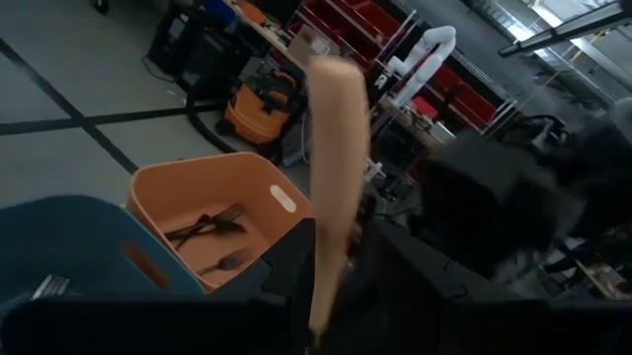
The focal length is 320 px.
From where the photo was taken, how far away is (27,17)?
209.8 cm

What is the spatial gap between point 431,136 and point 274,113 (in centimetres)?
133.5

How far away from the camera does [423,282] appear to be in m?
0.065

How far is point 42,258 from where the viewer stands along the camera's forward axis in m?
0.306

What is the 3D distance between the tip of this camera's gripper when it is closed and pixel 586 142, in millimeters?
164

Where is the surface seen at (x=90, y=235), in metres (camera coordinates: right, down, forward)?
(-0.226, 0.054, 0.314)

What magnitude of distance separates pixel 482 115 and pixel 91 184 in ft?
13.493

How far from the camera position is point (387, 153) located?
3.009 meters

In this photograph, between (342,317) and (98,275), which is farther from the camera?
(98,275)

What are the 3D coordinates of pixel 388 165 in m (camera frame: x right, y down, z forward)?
(0.668, -0.145, 3.036)

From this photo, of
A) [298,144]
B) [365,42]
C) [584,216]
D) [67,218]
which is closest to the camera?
[584,216]

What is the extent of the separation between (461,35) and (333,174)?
5.408 meters

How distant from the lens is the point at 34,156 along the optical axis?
4.603 feet

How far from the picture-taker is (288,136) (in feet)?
10.267

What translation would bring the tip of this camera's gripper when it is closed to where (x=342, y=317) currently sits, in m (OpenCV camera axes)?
(0.002, 0.049, 0.049)

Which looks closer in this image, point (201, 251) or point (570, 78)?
point (201, 251)

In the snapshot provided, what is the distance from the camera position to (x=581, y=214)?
183 millimetres

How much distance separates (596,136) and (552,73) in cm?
517.5

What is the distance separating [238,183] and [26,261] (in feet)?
1.025

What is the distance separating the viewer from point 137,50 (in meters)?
2.738

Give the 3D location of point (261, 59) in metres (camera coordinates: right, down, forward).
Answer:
(-0.547, -1.162, 3.063)

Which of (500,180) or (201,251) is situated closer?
(500,180)

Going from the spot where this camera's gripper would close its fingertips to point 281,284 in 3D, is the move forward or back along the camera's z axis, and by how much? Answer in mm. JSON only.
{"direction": "back", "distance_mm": 47}

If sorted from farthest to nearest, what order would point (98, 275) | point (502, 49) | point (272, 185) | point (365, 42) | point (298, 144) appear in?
point (502, 49)
point (365, 42)
point (298, 144)
point (272, 185)
point (98, 275)

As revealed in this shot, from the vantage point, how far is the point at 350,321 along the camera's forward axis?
0.159 meters

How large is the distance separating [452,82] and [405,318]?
4.191 meters

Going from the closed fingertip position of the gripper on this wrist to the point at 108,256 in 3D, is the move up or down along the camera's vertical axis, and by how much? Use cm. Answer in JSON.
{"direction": "down", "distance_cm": 5.9}
